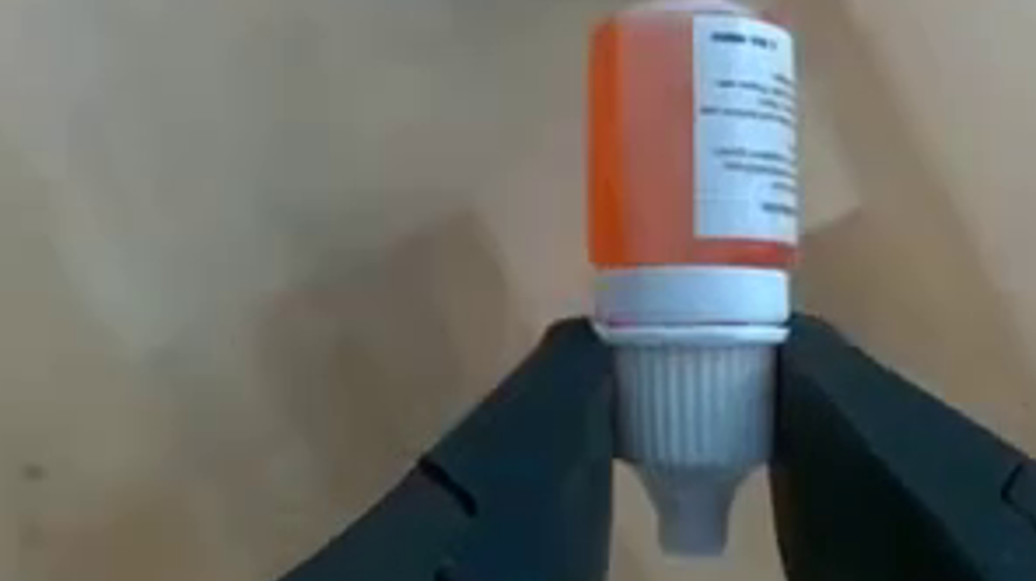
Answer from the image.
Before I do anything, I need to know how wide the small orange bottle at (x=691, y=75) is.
1.7 cm
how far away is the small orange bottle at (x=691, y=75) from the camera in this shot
9.8 cm
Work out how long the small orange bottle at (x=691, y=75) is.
4.8 cm
